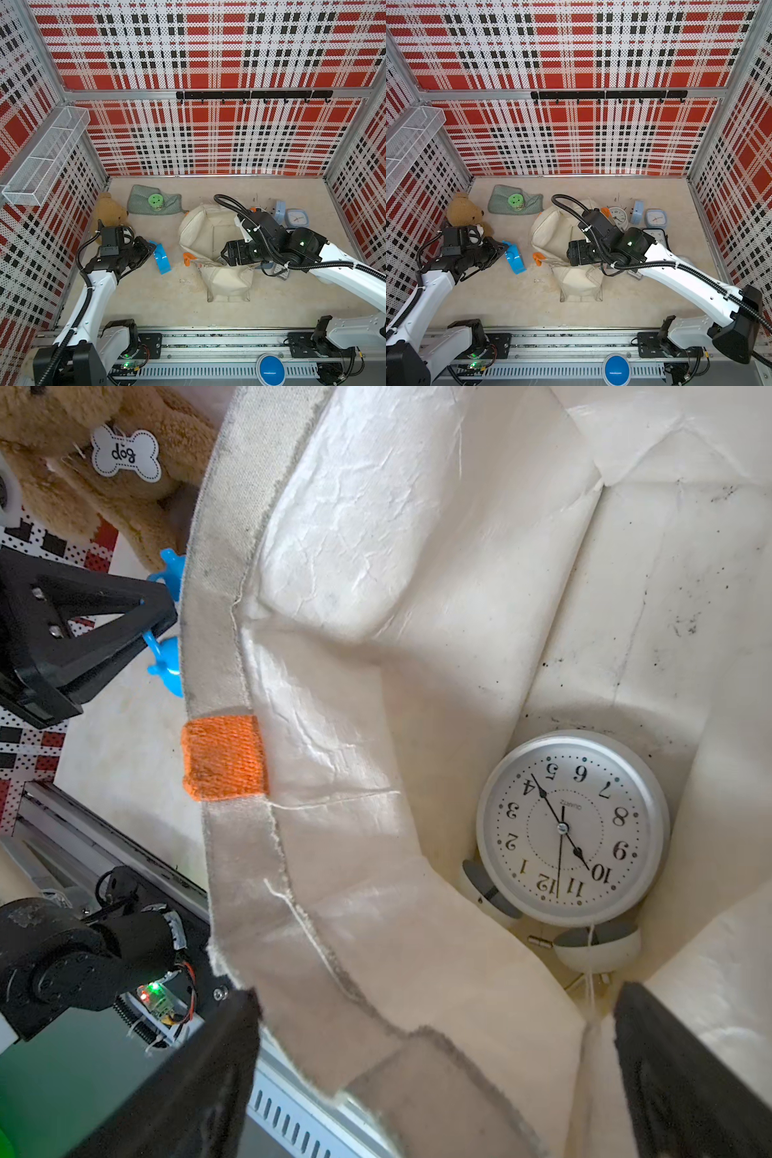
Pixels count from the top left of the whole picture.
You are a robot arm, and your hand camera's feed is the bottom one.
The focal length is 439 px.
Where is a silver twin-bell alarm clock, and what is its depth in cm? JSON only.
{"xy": [572, 825], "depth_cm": 25.4}
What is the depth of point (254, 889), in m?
0.17
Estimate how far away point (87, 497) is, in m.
0.38
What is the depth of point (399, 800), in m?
0.22
